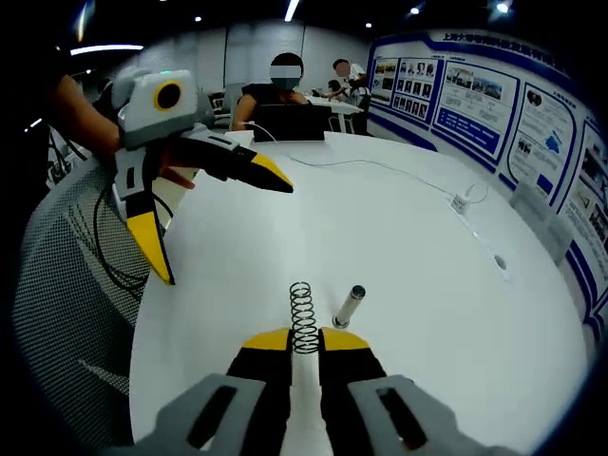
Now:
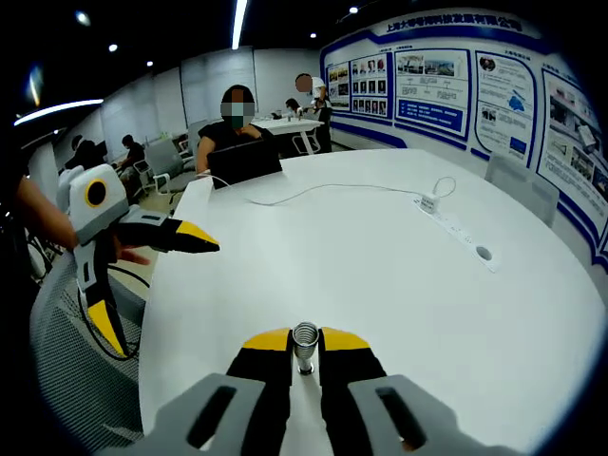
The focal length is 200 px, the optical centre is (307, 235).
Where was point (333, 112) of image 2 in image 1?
[372, 103]
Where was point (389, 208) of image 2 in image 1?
[424, 198]
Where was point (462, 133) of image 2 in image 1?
[494, 156]
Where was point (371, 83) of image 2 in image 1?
[417, 84]
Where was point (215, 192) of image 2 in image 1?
[254, 144]
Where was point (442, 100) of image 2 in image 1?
[482, 119]
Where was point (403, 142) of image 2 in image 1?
[435, 148]
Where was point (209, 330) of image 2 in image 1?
[238, 267]
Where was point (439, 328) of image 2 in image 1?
[461, 312]
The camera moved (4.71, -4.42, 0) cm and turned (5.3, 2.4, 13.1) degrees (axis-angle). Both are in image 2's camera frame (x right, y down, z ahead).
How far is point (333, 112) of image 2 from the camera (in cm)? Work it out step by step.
Match in image 1: (372, 103)
Lens distortion: too large to triangulate
Depth ≈ 371.6 cm
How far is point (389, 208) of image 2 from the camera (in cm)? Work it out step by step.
Match in image 1: (424, 198)
Lens distortion: too large to triangulate
Depth ≈ 41.3 cm
